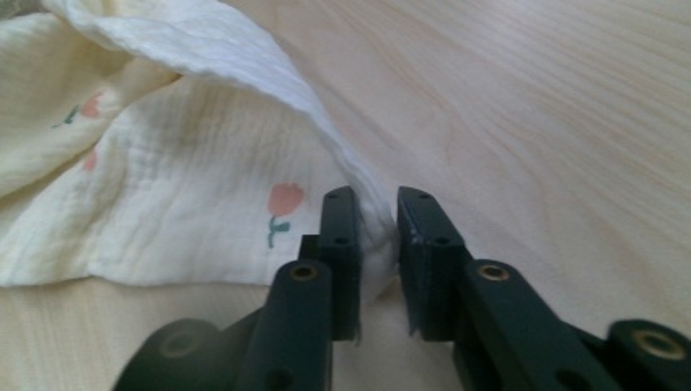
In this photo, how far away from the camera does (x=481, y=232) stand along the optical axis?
0.373 ft

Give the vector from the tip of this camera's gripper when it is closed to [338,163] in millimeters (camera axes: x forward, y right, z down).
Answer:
(3, -11, -17)

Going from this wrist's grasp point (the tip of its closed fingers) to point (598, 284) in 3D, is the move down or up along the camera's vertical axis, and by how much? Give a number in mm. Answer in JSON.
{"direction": "down", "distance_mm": 19}

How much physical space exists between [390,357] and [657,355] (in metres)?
0.064

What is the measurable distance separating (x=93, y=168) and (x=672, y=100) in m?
0.217

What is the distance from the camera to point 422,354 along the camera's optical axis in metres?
0.099

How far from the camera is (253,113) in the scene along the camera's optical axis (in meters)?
0.150

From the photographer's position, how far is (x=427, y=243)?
0.243 feet

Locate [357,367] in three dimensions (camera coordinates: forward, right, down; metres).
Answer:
(0.101, 0.004, 0.049)

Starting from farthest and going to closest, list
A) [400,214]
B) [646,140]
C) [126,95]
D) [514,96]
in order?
[126,95], [514,96], [646,140], [400,214]

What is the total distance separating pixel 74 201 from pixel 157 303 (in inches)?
2.17

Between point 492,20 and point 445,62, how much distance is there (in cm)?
3.5

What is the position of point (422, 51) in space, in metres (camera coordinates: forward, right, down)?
(0.163, 0.036, -0.066)

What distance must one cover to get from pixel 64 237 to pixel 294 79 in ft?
0.338

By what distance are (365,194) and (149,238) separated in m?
0.077

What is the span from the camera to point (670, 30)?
0.141 metres

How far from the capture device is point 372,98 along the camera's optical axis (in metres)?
0.154

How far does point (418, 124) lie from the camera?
0.464 ft

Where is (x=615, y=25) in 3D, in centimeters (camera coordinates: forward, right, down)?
(14.9, 11.4, -7.2)

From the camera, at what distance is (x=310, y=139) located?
0.439 feet

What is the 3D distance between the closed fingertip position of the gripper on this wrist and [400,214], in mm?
19

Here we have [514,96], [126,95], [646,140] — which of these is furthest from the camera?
[126,95]

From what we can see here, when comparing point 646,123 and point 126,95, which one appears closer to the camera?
point 646,123

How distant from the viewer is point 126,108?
0.527 ft

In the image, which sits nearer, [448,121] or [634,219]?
[634,219]

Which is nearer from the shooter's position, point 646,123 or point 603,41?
point 646,123

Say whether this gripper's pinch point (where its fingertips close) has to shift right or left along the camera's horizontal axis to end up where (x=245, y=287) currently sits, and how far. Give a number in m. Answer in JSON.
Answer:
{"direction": "left", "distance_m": 0.038}
